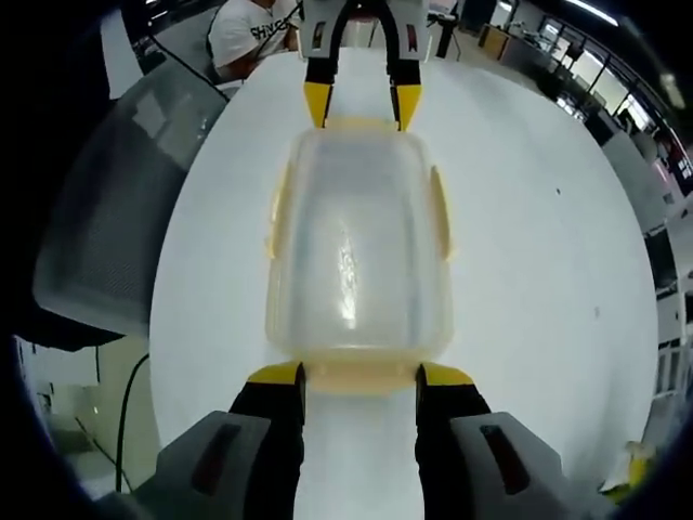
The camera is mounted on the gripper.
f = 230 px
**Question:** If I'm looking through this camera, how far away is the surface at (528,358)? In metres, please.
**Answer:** 0.180 metres

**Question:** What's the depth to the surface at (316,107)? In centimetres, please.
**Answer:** 15.3 centimetres

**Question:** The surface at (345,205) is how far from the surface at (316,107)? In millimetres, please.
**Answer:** 98 millimetres

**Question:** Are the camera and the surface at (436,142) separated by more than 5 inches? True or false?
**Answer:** True

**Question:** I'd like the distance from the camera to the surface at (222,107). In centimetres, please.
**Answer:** 32.0 centimetres

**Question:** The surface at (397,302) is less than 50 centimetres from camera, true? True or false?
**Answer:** True

